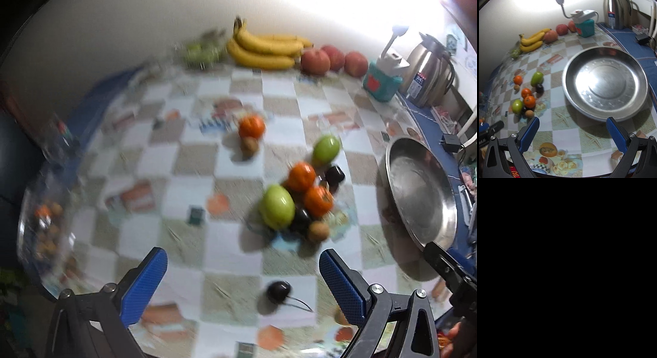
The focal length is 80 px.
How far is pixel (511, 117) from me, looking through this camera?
9.8 inches.
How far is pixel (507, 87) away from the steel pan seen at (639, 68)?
21.3 inches.
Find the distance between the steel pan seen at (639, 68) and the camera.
6.7 inches.
